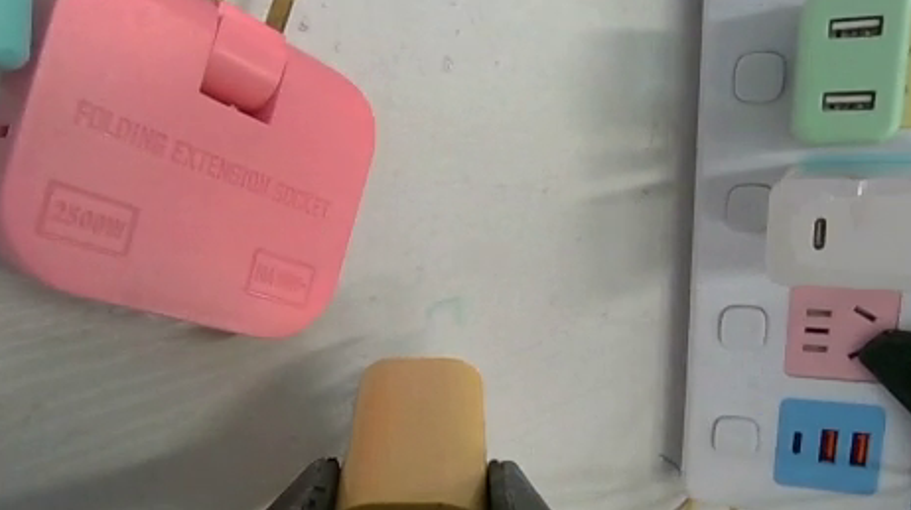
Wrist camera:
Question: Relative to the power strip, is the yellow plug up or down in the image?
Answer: down

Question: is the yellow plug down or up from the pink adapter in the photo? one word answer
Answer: down

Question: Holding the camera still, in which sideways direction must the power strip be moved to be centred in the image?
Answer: left

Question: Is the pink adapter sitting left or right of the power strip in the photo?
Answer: left

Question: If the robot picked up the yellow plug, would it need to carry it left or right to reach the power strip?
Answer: right

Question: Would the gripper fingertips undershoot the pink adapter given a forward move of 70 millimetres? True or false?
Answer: False.

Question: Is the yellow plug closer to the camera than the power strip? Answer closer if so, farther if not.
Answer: closer

